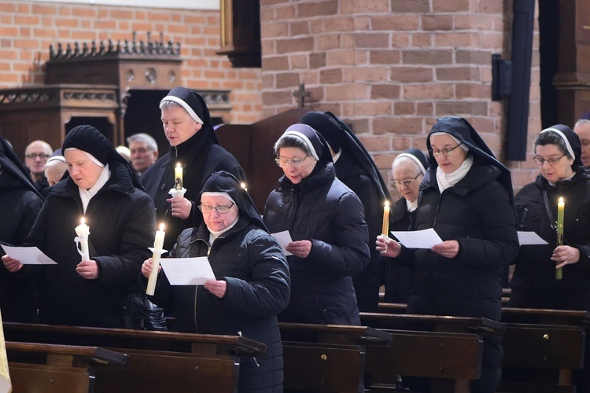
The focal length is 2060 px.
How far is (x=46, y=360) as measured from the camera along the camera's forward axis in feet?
28.6

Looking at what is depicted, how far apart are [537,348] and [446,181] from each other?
1.22 metres

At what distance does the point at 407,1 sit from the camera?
13.8m

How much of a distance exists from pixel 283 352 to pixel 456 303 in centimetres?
102

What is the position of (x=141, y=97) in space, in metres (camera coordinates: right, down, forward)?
(-1.78, -1.15, 23.94)

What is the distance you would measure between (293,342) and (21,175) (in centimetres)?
180

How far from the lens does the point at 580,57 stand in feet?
49.8

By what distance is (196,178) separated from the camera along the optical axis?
34.9 ft

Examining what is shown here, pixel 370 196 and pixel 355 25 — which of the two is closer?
pixel 370 196

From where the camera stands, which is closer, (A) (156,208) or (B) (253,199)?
(A) (156,208)

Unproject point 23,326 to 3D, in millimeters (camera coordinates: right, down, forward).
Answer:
(-1280, 613, 9701)

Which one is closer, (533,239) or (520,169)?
(533,239)

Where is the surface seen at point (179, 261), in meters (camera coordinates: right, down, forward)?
(-0.47, 0.27, 8.42)

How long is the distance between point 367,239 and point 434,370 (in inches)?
31.9

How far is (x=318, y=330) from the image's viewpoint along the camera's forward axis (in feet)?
32.1

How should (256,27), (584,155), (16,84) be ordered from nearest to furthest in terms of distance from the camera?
1. (584,155)
2. (256,27)
3. (16,84)

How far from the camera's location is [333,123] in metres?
11.2

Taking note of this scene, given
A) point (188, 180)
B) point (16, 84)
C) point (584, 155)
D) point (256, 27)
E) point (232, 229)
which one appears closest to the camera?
point (232, 229)

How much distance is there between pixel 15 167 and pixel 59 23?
13459 millimetres

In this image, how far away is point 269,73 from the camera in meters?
14.8

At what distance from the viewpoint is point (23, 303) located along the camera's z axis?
1071 centimetres

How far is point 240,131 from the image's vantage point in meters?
14.4

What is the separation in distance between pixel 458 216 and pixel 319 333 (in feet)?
3.38
